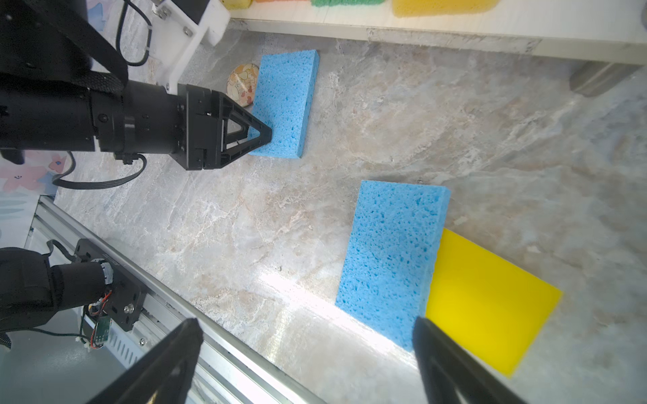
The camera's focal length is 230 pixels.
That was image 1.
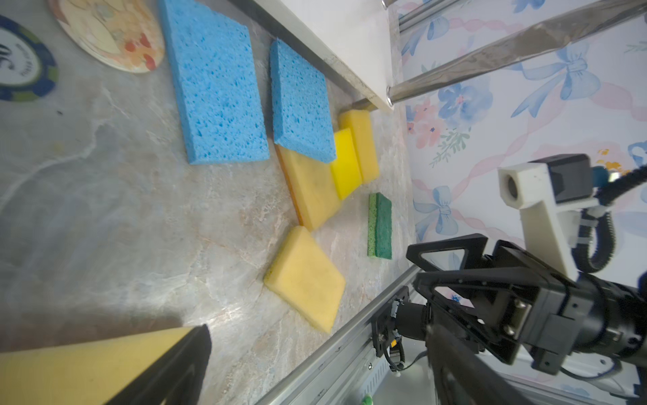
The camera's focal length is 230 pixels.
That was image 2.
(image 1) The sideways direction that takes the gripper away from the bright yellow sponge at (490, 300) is left.
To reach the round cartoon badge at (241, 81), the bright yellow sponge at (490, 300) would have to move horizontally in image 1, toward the left.
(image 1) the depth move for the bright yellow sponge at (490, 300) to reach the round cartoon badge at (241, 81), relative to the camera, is farther
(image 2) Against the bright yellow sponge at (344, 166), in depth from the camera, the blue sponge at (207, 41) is closer.
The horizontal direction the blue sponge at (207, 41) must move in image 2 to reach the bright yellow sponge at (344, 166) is right.
